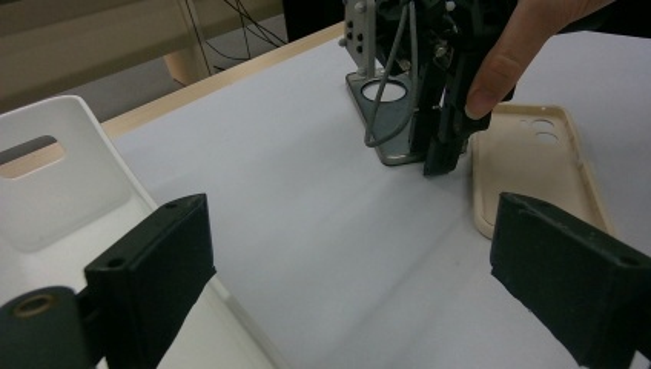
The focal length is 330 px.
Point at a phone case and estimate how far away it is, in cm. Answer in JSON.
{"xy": [530, 165], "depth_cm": 27.9}
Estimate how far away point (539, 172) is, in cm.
27.2
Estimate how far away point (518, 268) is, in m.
0.084
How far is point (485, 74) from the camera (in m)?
0.188
